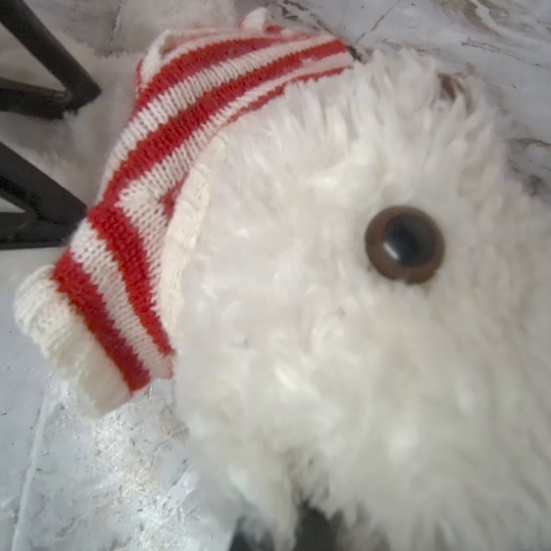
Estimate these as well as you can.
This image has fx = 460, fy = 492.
Input: To tow the dark eye closer to the centre of the photo, which side of it should the rope be tied to, left or right?
Output: left
Input: Would a small pan to the left move the dark eye closer to the edge of the picture?
Output: yes
